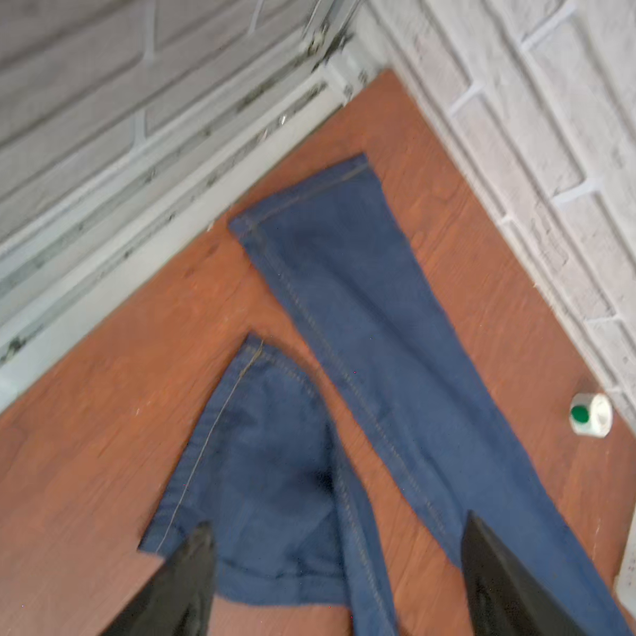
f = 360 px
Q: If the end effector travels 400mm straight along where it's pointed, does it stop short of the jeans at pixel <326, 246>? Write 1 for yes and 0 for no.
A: 0
